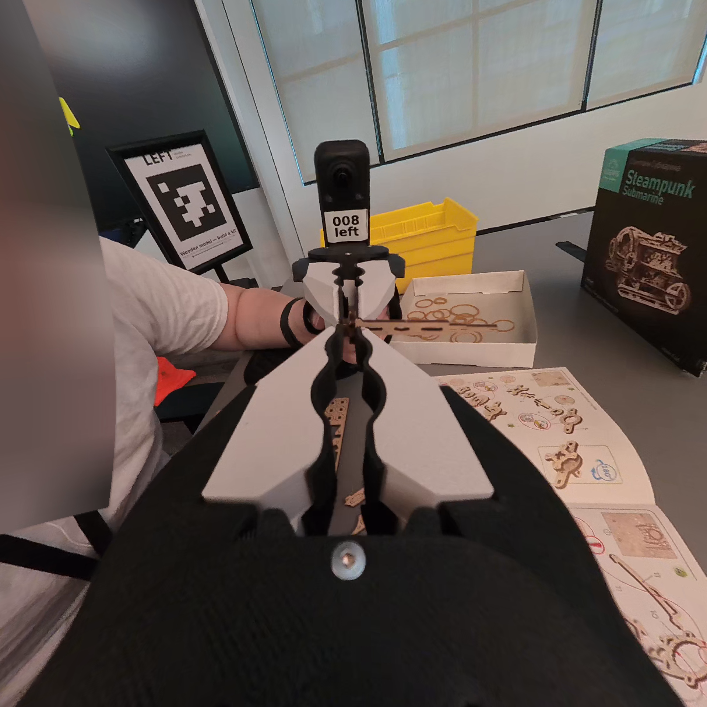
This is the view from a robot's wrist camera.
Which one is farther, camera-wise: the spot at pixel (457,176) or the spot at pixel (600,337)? Comparing the spot at pixel (600,337) and the spot at pixel (457,176), the more distant object is the spot at pixel (457,176).
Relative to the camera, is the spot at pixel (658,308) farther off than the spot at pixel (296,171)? No
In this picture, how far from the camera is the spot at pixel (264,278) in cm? The distance between the lens and the spot at pixel (264,278) is 291.2 cm.
